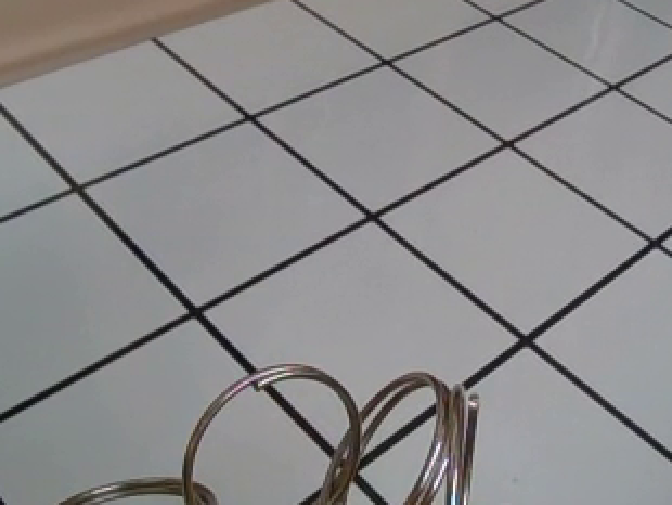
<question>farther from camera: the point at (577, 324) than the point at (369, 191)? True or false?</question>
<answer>False</answer>
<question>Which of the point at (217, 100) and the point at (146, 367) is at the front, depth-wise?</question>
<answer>The point at (146, 367)</answer>
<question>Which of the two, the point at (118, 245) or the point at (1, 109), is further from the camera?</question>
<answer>The point at (1, 109)</answer>
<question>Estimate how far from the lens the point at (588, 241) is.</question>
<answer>About 16.2 inches</answer>
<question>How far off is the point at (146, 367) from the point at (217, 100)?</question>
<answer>About 7.3 inches</answer>
